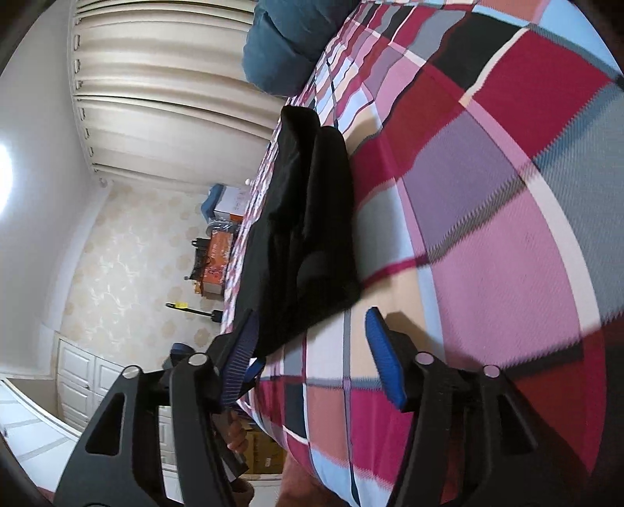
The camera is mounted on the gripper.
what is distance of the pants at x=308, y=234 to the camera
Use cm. Roughly 15.1 centimeters from the viewpoint.
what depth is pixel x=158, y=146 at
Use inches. Roughly 65.2 inches from the viewpoint.
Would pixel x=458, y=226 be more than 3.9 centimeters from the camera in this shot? Yes.
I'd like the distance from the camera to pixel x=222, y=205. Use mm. Pixel x=222, y=205 sits about 2134 millimeters away.
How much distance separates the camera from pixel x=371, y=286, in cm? About 14.4 centimeters.
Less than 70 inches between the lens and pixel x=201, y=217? No.
